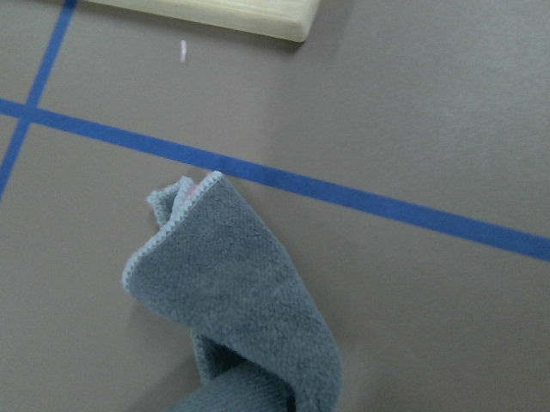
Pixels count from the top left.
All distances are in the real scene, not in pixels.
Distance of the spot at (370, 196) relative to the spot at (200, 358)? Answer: Approximately 117 mm.
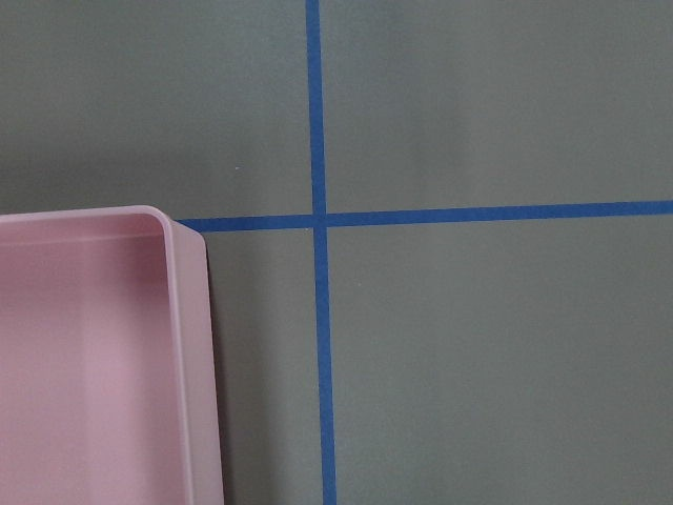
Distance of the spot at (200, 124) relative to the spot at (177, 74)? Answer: Approximately 41 mm.
